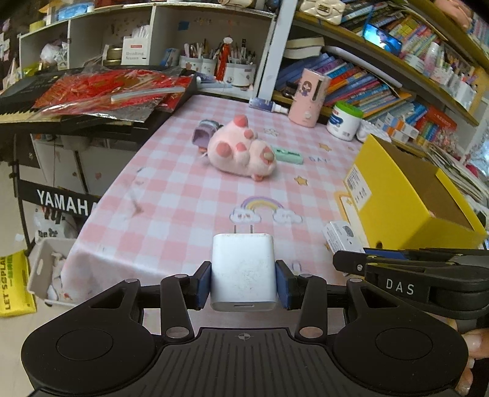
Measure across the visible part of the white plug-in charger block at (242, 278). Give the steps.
Real size ≈ 5.1 cm
Edge pixels: (242, 233), (243, 311)
Size in pixels = √((243 − 242)² + (311 − 233)²) = 78 px
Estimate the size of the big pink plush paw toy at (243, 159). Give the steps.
Real size ≈ 10.7 cm
Edge pixels: (219, 129), (261, 180)
Size in pixels = √((261 − 219)² + (180 − 129)²) = 66 px
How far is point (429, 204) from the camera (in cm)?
42.6
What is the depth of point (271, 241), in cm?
15.2
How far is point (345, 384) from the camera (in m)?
0.038
